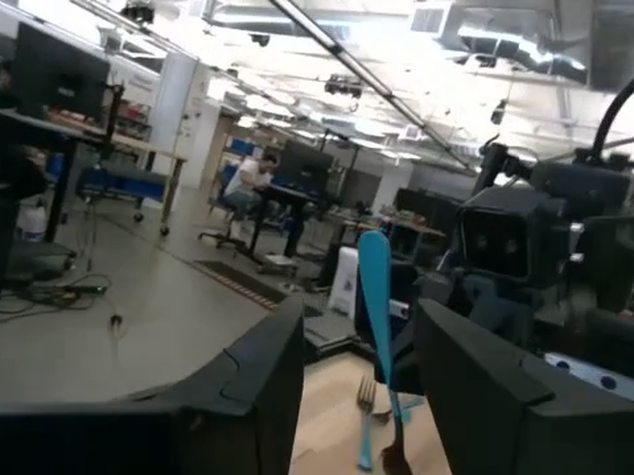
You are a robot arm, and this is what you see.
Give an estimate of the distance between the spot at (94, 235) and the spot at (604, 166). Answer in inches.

175.4

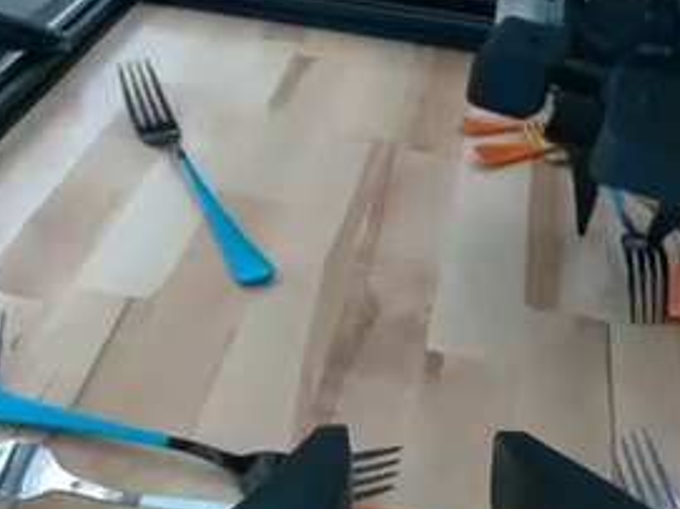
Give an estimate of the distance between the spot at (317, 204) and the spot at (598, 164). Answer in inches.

6.7

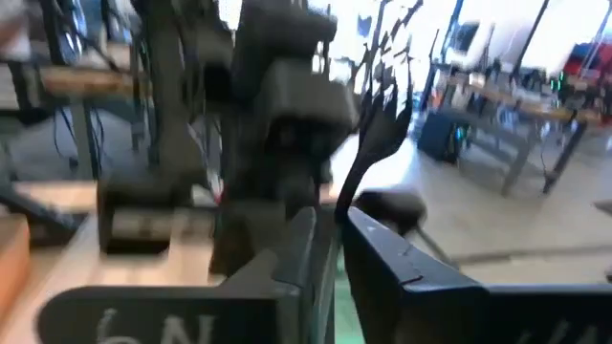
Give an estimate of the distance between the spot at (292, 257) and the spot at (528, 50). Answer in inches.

177.5

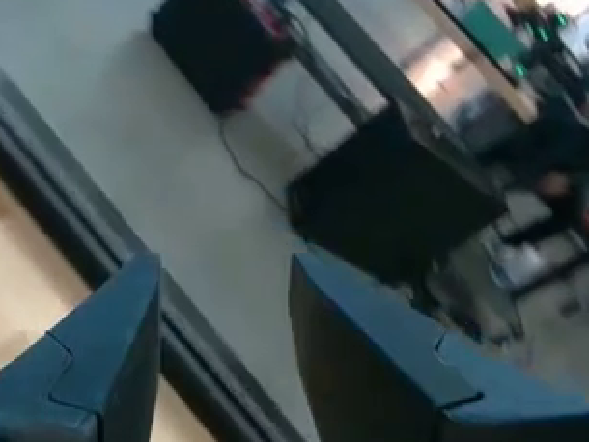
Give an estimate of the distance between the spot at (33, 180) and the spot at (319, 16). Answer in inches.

94.2

